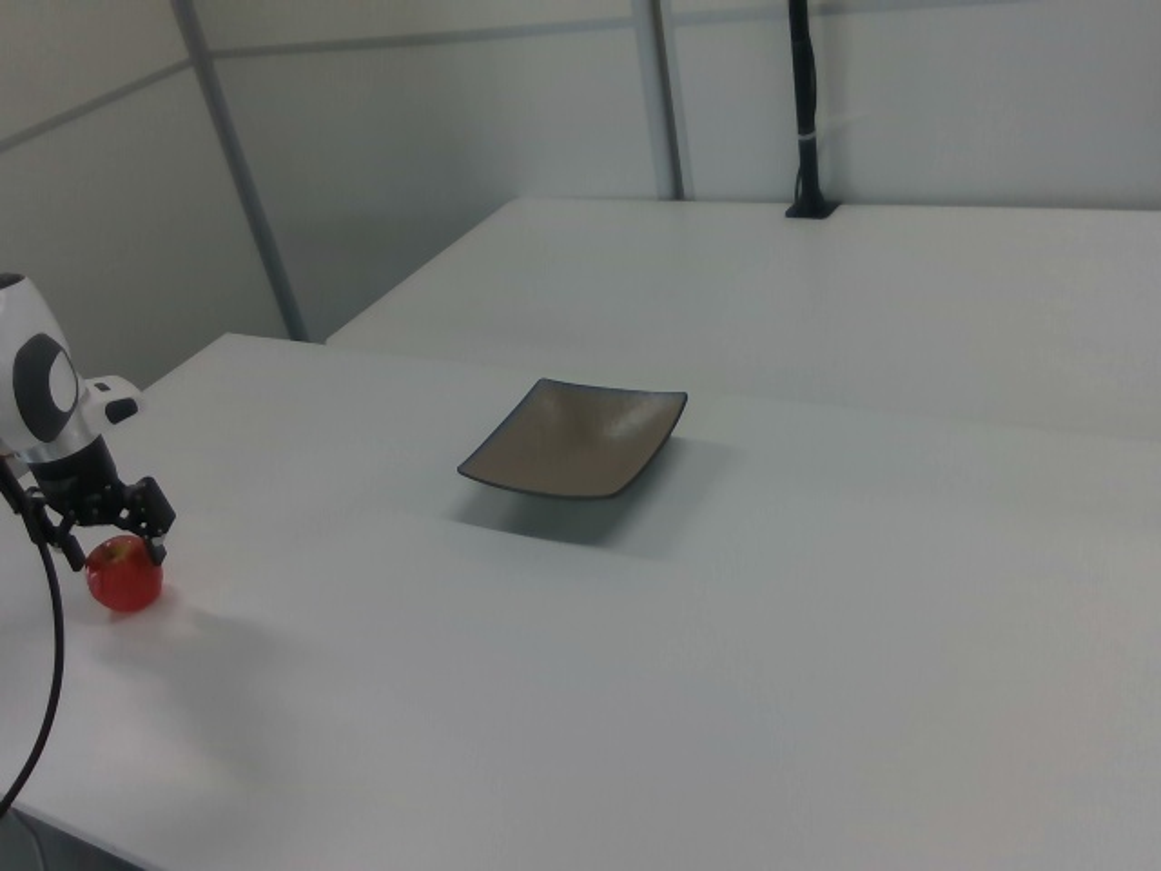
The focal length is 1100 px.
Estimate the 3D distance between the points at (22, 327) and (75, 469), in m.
0.169
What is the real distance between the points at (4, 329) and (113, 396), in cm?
14.8
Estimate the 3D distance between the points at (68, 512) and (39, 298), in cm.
23.9
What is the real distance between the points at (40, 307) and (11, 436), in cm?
14.2
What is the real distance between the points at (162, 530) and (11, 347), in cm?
27.5
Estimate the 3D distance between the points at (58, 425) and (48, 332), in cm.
10.1
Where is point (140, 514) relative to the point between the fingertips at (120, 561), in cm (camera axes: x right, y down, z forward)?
3.5, -5.4, -3.2
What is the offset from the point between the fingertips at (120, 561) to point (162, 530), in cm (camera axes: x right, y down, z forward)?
6.3, -3.8, -4.5
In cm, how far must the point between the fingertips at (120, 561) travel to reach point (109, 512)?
8.6
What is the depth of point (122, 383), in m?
1.138
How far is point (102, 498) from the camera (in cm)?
114.8
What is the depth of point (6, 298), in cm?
99.6
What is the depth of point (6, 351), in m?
0.964
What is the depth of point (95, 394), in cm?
110.6
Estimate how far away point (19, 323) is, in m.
0.995
